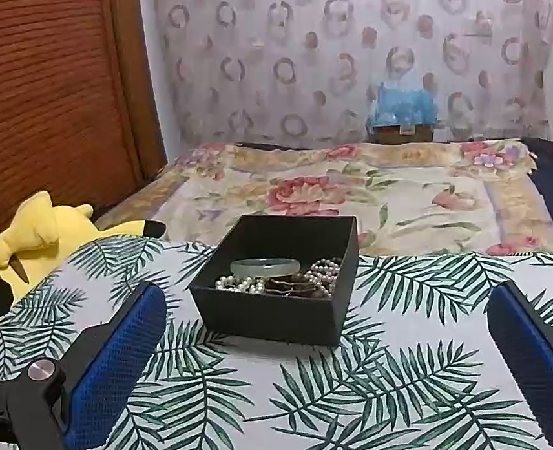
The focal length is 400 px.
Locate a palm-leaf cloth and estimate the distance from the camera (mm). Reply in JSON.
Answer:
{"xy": [329, 419], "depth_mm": 267}

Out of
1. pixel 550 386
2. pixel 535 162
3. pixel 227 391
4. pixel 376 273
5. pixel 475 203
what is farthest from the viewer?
pixel 535 162

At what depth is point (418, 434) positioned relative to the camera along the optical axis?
0.24 m

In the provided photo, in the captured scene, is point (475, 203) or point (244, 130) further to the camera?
point (244, 130)

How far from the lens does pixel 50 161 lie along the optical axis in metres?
1.08

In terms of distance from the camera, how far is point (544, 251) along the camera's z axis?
77.0 centimetres

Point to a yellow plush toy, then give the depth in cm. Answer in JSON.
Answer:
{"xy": [45, 235], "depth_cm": 72.7}

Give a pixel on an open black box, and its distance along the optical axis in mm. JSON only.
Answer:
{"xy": [278, 312], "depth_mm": 323}

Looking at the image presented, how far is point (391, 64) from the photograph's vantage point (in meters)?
1.94

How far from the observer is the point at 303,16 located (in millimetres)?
1928

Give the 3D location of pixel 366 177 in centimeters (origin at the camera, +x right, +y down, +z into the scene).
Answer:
(29.8, -15.6, 129.2)

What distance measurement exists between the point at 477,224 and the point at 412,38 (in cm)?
135.0

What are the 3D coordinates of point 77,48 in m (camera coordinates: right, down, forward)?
(-0.689, -0.559, 1.126)

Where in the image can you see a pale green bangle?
(266,268)

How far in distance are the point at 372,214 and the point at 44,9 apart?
1.18m

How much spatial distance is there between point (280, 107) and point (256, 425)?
2.11 m

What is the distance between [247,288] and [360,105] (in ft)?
6.31

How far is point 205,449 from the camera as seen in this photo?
25.9cm

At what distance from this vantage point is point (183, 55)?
2231 mm

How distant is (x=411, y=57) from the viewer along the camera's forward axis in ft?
6.19

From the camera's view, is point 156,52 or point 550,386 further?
point 156,52
